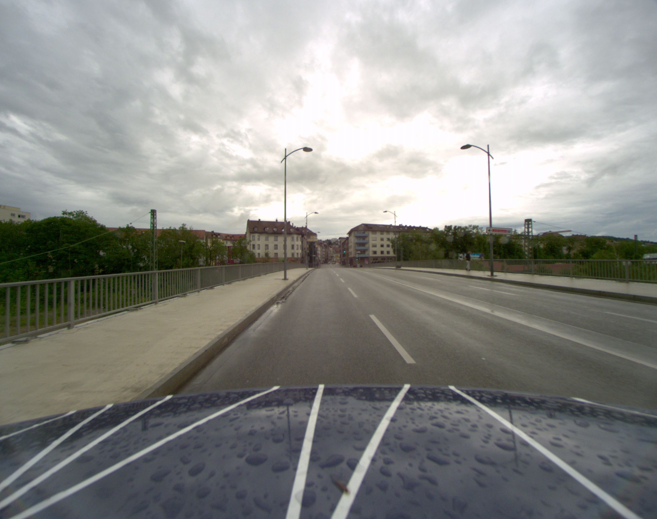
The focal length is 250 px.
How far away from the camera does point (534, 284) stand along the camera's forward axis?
12652mm

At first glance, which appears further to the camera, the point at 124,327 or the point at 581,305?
the point at 581,305

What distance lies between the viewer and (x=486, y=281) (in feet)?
53.4

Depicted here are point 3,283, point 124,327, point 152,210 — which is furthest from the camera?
point 3,283

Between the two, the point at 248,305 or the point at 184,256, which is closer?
the point at 248,305

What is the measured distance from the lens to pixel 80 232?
2163 inches

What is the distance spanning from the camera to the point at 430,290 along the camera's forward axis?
11.6 meters

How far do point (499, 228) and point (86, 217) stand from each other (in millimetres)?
85162

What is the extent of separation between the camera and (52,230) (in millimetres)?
53598

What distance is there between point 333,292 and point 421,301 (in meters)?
4.08

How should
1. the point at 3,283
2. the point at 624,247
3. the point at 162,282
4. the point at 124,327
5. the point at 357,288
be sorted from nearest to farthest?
the point at 124,327 → the point at 162,282 → the point at 357,288 → the point at 624,247 → the point at 3,283

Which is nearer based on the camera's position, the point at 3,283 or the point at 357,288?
the point at 357,288

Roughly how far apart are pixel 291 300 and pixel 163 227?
2712 inches

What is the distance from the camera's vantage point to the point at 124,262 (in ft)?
187

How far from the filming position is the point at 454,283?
48.5 feet

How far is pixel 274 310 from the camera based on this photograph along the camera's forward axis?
317 inches

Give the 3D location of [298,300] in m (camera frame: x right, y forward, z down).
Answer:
(-1.18, 9.90, 1.62)

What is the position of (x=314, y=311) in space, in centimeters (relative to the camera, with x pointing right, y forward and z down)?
(-45, 794, 162)

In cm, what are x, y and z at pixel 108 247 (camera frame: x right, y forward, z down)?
(-4792, 5387, -262)

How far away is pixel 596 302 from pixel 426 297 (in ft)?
17.4

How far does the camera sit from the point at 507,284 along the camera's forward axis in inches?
567

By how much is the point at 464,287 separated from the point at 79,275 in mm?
74399

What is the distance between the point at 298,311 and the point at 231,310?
1.99 metres
